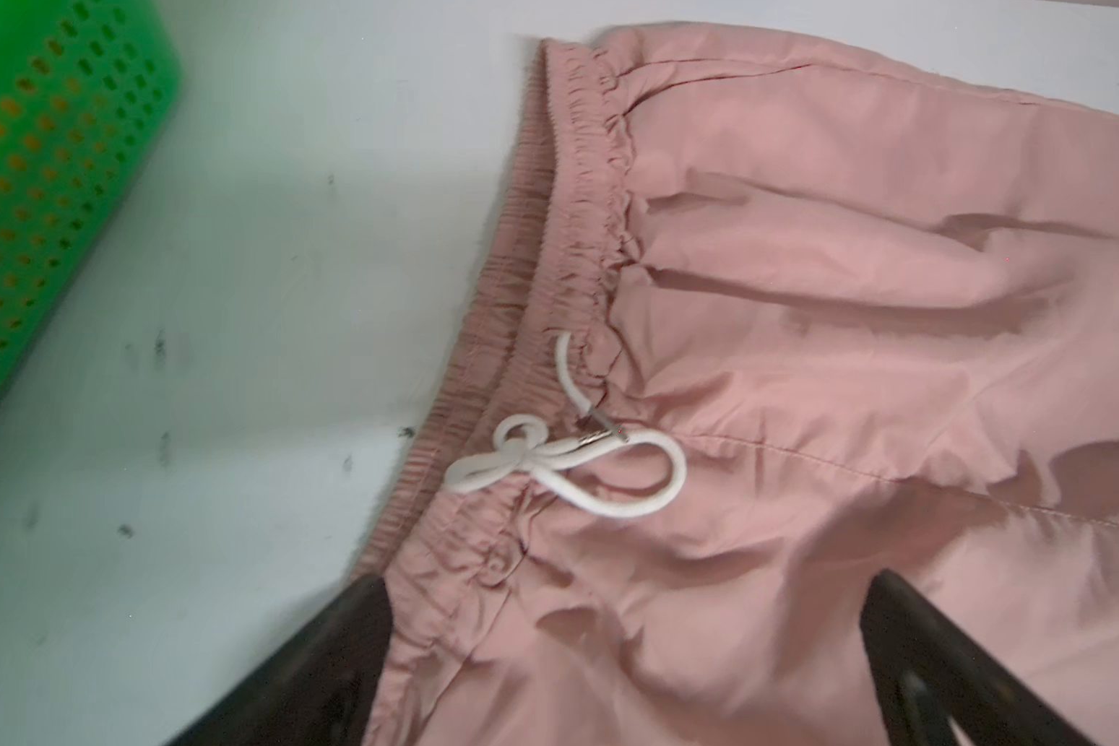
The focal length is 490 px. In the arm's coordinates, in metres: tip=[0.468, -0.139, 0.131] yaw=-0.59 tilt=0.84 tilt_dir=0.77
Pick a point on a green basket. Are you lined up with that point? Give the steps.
Green basket: pixel (57, 66)
Where the gripper would land if lowered straight down: (558, 552)
Gap right in the picture ≈ -0.168 m
Gap up in the picture ≈ 0.137 m
Picture right, in the arm's axes = (cos(yaw), sin(yaw)) = (cos(-0.59), sin(-0.59)) = (0.831, -0.556)
Picture up, in the arm's axes = (-sin(yaw), cos(yaw)) = (0.556, 0.831)
Move = gap right * picture right + gap up * picture up = -0.168 * (0.831, -0.556) + 0.137 * (0.556, 0.831) = (-0.063, 0.207) m
Goal = tip + move = (0.468, -0.139) + (-0.063, 0.207) = (0.405, 0.068) m
Distance to move = sqrt((-0.063)^2 + 0.207^2) = 0.216 m
Lined up (within 0.02 m)? 0.216 >= 0.02, so no
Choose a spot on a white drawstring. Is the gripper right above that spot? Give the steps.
White drawstring: pixel (524, 451)
Where the gripper would land if lowered straight down: (558, 552)
Gap right in the picture ≈ -0.015 m
Gap up in the picture ≈ 0.035 m
Picture right, in the arm's axes = (cos(yaw), sin(yaw)) = (cos(-0.59), sin(-0.59)) = (0.831, -0.556)
Picture up, in the arm's axes = (-sin(yaw), cos(yaw)) = (0.556, 0.831)
Move = gap right * picture right + gap up * picture up = -0.015 * (0.831, -0.556) + 0.035 * (0.556, 0.831) = (0.007, 0.037) m
Goal = tip + move = (0.468, -0.139) + (0.007, 0.037) = (0.475, -0.102) m
Distance to move = sqrt(0.007^2 + 0.037^2) = 0.038 m
Lined up (within 0.02 m)? 0.038 >= 0.02, so no
